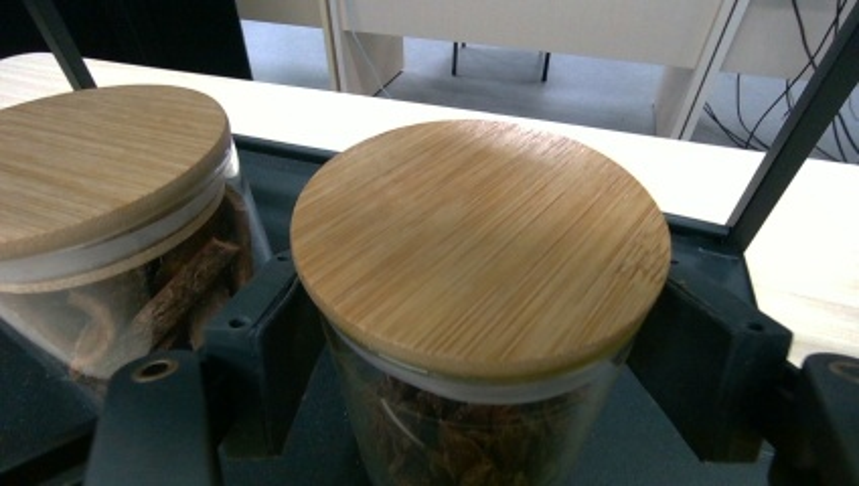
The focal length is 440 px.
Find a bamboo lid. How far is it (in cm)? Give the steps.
Position in the image: (481, 244)
Opposite edges: (294, 252), (669, 252)
Size in pixels = 669 - 294 = 375 px
Real size ≈ 5.4 cm
Distance from the camera = focal length × real size / size in pixels = 440 × 5.4 / 375 = 6.3 cm
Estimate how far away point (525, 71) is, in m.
2.129
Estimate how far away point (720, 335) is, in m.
0.065
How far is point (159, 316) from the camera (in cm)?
10.3
